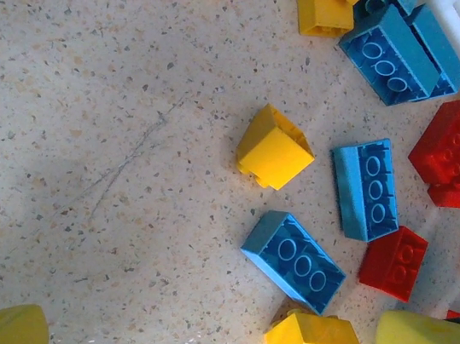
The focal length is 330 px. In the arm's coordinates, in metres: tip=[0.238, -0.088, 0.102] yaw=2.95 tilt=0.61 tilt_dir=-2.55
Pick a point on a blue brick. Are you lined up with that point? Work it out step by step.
Blue brick: at (280, 247)
Spot straight below the gripper: (133, 259)
Offset right in the picture ≈ 0.083 m
Offset up in the picture ≈ 0.002 m
Picture right, in the arm's axes = (cos(yaw), sin(yaw)) = (cos(2.95), sin(2.95)) = (-0.982, 0.190)
Picture up, in the arm's axes = (-sin(yaw), cos(yaw)) = (-0.190, -0.982)
Move = offset right × picture right + offset up × picture up = 0.083 × (-0.982, 0.190) + 0.002 × (-0.190, -0.982) = (-0.082, 0.014) m
Target = tip + move = (0.238, -0.088) + (-0.082, 0.014) = (0.156, -0.074) m
Length of the move = √((-0.082)² + 0.014²) = 0.083 m
Lined up (within 0.02 m)? 0.083 ≥ 0.02, so no
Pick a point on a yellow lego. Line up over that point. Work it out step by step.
Yellow lego: at (272, 151)
Spot straight below the gripper: (133, 259)
Offset right in the picture ≈ 0.070 m
Offset up in the picture ≈ 0.057 m
Picture right, in the arm's axes = (cos(yaw), sin(yaw)) = (cos(2.95), sin(2.95)) = (-0.982, 0.190)
Picture up, in the arm's axes = (-sin(yaw), cos(yaw)) = (-0.190, -0.982)
Move = offset right × picture right + offset up × picture up = 0.070 × (-0.982, 0.190) + 0.057 × (-0.190, -0.982) = (-0.080, -0.043) m
Target = tip + move = (0.238, -0.088) + (-0.080, -0.043) = (0.158, -0.131) m
Length of the move = √((-0.080)² + (-0.043)²) = 0.091 m
Lined up before moving (within 0.02 m)? 0.091 ≥ 0.02, so no
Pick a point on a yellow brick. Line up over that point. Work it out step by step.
Yellow brick: at (322, 17)
Spot straight below the gripper: (133, 259)
Offset right in the picture ≈ 0.111 m
Offset up in the picture ≈ 0.141 m
Picture right, in the arm's axes = (cos(yaw), sin(yaw)) = (cos(2.95), sin(2.95)) = (-0.982, 0.190)
Picture up, in the arm's axes = (-sin(yaw), cos(yaw)) = (-0.190, -0.982)
Move = offset right × picture right + offset up × picture up = 0.111 × (-0.982, 0.190) + 0.141 × (-0.190, -0.982) = (-0.136, -0.117) m
Target = tip + move = (0.238, -0.088) + (-0.136, -0.117) = (0.102, -0.205) m
Length of the move = √((-0.136)² + (-0.117)²) = 0.179 m
Lined up before moving (within 0.02 m)? 0.179 ≥ 0.02, so no
